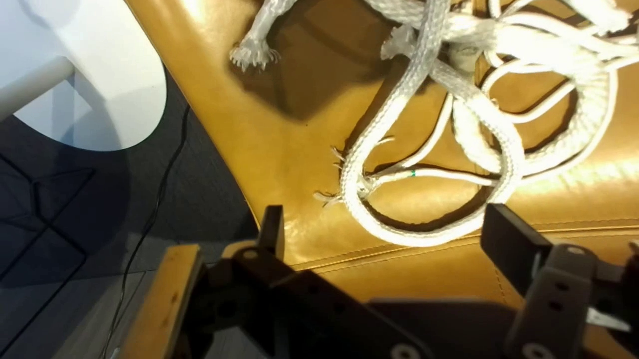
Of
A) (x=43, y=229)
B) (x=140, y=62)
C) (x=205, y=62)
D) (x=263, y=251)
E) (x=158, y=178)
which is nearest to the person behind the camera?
(x=263, y=251)

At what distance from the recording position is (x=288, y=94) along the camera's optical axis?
11.00 inches

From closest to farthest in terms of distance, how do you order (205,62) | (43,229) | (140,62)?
(205,62) → (140,62) → (43,229)

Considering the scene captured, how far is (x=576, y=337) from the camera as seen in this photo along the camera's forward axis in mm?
74

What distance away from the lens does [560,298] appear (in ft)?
0.28

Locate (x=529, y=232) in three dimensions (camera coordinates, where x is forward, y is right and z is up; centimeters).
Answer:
(12.9, 7.4, -1.9)

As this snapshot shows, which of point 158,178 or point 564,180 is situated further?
point 158,178

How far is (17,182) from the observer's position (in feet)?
4.66

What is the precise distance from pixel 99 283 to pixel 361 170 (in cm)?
178.3

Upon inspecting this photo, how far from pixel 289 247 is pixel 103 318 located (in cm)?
152.0

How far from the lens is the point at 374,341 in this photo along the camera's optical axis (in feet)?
0.24

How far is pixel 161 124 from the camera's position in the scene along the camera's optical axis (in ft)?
3.94

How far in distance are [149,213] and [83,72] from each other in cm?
58.1

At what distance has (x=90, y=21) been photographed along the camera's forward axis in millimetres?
994

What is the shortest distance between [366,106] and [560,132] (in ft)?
0.50

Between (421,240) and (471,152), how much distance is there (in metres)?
0.09

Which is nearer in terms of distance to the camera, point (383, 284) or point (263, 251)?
point (263, 251)

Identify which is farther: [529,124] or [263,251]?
[529,124]

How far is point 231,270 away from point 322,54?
7.59 inches

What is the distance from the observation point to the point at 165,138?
123.4 centimetres

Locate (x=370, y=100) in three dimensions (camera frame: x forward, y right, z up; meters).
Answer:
(0.281, 0.039, 0.061)

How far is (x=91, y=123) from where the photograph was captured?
1.21 m

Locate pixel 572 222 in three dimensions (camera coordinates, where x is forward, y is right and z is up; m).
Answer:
(0.318, 0.220, -0.038)
